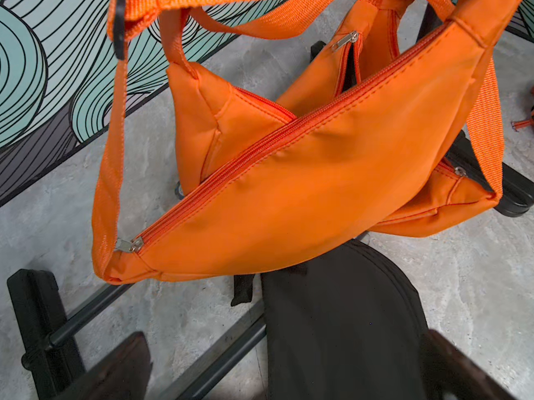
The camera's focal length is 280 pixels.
TCP centering move for the bag @ x=321, y=165 (inches; positive means right and up): [1, 0]
forward reach from the fingertips to the bag @ x=321, y=165 (inches): 5
